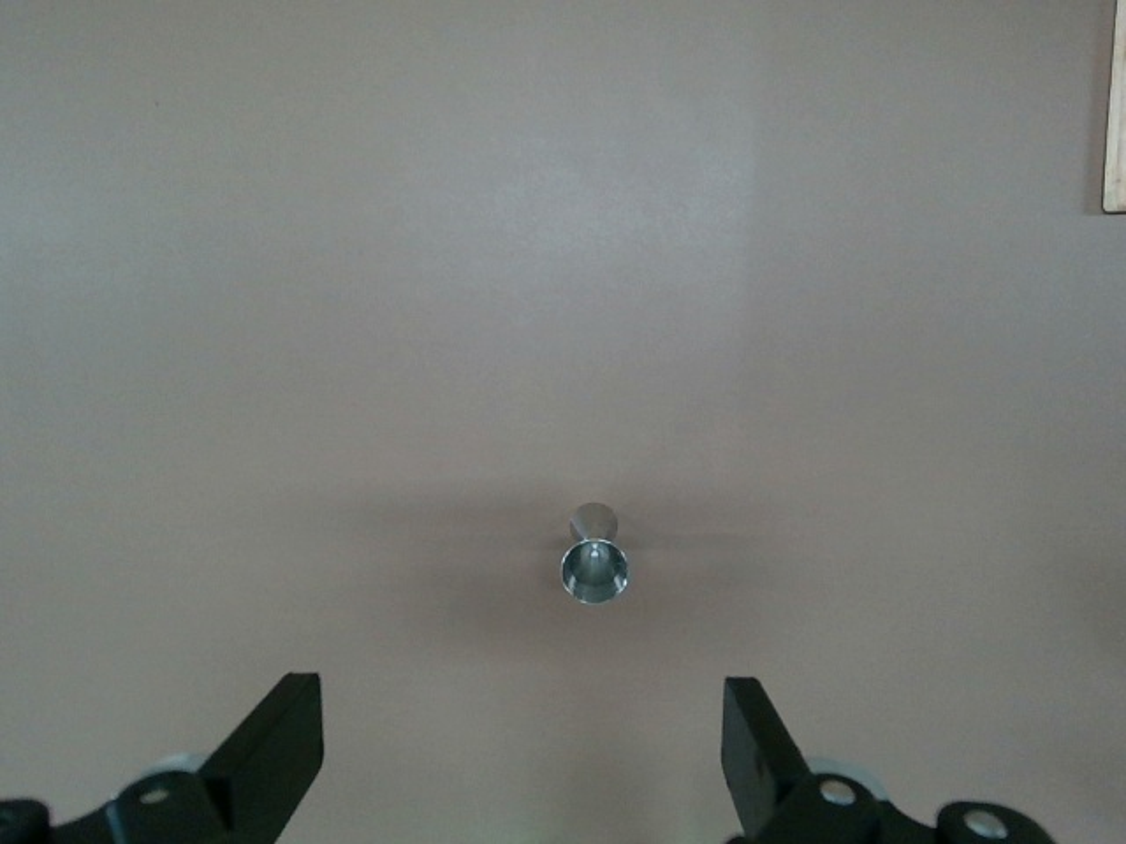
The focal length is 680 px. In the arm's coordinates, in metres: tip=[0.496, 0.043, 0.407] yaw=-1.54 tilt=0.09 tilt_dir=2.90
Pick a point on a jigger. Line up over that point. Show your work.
Jigger: pixel (595, 567)
Going straight down, the gripper lands at: (569, 417)
Gap right in the image ≈ 0.019 m
Gap up in the image ≈ -0.093 m
Image right, in the arm's axes = (cos(yaw), sin(yaw)) = (cos(-1.54), sin(-1.54)) = (0.031, -1.000)
Image up, in the arm's axes = (-sin(yaw), cos(yaw)) = (1.000, 0.031)
Move = gap right × image right + gap up × image up = 0.019 × (0.031, -1.000) + (-0.093) × (1.000, 0.031) = (-0.092, -0.022) m
New position = tip + move = (0.496, 0.043) + (-0.092, -0.022) = (0.404, 0.021) m
Distance to move = √((-0.092)² + (-0.022)²) = 0.095 m
Lined up already (within 0.02 m)? 0.095 ≥ 0.02, so no
